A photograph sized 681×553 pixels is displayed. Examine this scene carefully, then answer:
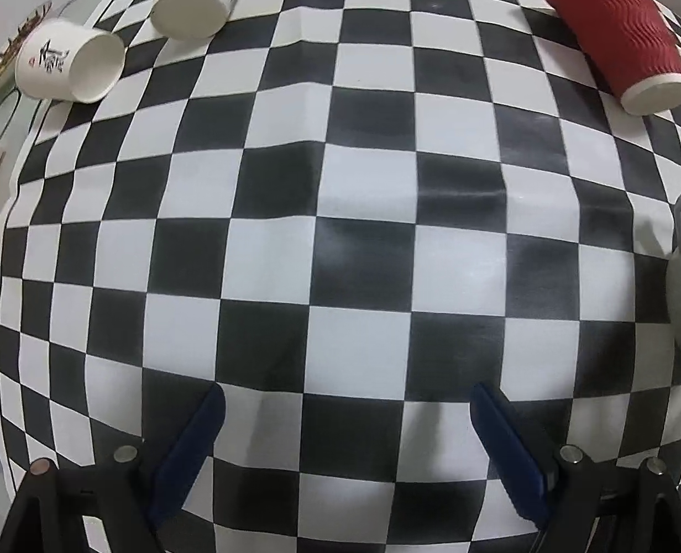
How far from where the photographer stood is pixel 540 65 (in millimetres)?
156

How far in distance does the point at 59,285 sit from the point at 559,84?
1.087 feet

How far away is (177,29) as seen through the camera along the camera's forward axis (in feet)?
0.524

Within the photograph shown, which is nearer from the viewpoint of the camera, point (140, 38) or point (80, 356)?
point (80, 356)

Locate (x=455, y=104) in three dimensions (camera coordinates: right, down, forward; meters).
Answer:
(0.059, -0.090, 0.154)

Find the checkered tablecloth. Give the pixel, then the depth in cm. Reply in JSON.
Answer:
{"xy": [344, 190], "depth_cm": 15.0}

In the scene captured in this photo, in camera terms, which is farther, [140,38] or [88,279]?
[140,38]

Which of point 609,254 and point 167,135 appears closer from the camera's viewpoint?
point 609,254

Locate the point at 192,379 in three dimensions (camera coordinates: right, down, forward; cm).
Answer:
(-6.9, 4.7, 14.3)

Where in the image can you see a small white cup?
(70, 61)

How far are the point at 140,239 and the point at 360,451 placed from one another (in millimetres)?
150

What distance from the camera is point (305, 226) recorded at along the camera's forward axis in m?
0.149

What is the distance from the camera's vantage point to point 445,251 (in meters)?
0.143

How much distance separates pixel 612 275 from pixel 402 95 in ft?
0.474

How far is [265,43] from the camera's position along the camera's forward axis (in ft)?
0.557

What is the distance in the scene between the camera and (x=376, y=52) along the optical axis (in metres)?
0.162

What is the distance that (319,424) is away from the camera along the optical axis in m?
0.136

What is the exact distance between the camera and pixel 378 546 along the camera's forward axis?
12.4 cm

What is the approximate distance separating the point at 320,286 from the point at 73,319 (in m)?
0.149
